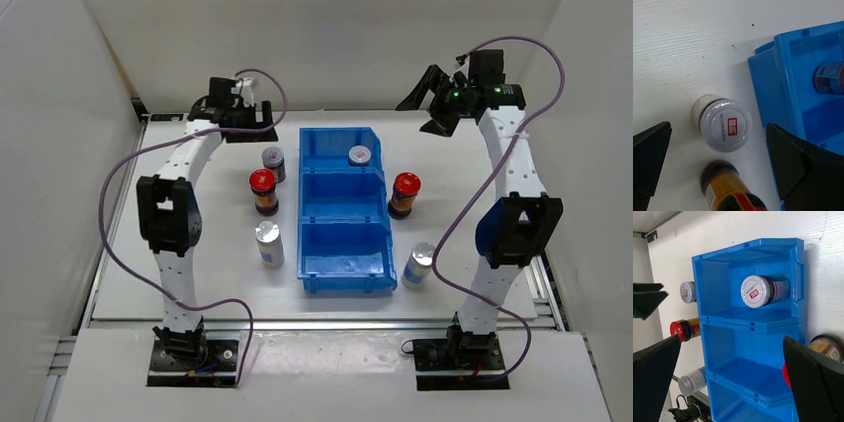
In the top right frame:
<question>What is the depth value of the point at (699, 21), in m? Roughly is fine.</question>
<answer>0.26 m</answer>
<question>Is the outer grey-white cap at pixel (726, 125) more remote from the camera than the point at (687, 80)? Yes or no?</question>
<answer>no</answer>
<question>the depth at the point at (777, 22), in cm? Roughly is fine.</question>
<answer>31 cm</answer>
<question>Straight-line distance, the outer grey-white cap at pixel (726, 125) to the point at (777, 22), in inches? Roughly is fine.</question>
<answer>9 in</answer>
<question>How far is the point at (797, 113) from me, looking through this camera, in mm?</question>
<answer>211 mm</answer>
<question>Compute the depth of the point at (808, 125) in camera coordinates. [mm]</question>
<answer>292 mm</answer>
